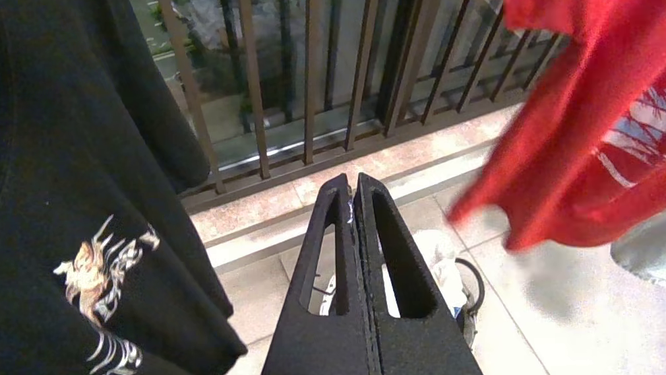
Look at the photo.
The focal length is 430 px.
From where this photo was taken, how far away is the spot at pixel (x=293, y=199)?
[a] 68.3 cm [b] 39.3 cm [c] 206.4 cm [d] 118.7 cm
d
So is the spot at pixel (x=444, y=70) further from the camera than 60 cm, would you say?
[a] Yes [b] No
a
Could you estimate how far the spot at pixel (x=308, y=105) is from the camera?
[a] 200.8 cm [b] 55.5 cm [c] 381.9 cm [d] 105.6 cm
d
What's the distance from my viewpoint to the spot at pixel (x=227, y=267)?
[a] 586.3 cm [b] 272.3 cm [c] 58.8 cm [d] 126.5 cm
d
